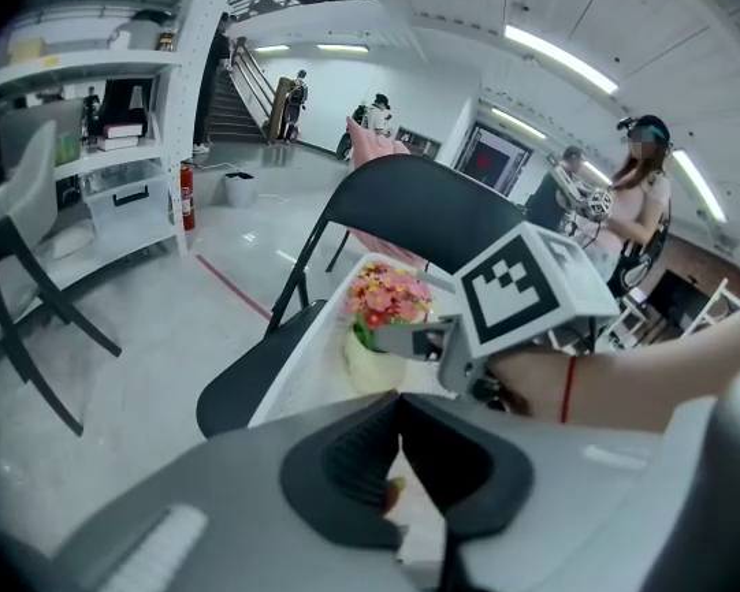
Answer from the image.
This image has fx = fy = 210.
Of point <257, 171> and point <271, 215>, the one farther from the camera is point <257, 171>.
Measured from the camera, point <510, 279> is 4.0 in away.
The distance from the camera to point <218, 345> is 29.3 in.
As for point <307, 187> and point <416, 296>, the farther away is point <307, 187>.
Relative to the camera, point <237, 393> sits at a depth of 11.9 in.
